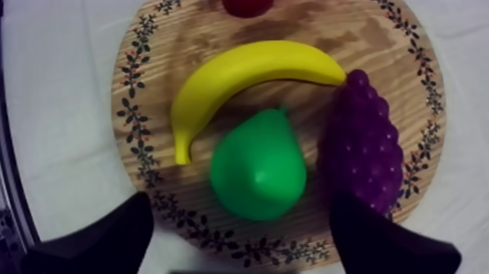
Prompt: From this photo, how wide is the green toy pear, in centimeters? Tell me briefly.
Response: That'd be about 5.9 cm.

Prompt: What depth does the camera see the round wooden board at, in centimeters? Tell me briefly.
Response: 22.0 cm from the camera.

